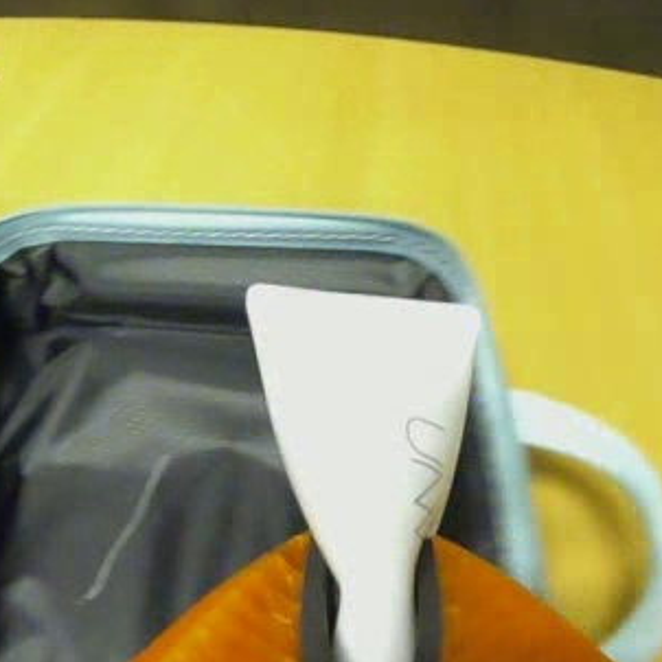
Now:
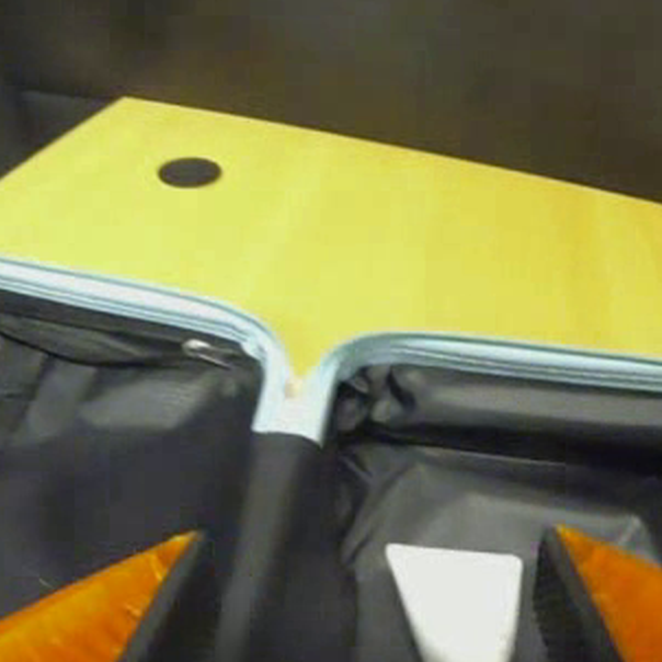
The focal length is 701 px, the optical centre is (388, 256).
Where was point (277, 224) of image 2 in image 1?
[29, 120]
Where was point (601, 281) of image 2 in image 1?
[367, 140]
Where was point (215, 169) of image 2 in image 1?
out of view
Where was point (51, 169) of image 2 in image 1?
out of view
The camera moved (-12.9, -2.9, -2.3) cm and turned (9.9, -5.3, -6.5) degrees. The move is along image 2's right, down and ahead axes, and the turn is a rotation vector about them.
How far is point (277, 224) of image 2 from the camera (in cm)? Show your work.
Match in image 1: (29, 120)
Lens distortion: too large to triangulate
Estimated depth ≈ 53.8 cm
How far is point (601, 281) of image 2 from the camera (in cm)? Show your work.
Match in image 1: (367, 140)
Lens distortion: too large to triangulate
Estimated depth ≈ 53.2 cm
